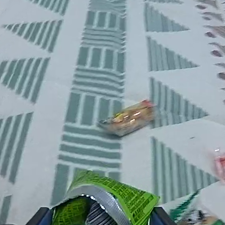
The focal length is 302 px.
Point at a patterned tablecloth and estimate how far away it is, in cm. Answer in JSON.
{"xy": [25, 34], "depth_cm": 32.2}
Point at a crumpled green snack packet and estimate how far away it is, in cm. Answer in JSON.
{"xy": [106, 208], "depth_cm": 13.6}
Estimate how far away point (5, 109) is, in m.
0.257
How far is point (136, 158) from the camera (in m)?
0.263
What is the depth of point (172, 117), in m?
0.301
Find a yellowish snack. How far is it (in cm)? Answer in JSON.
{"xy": [130, 117], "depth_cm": 26.9}
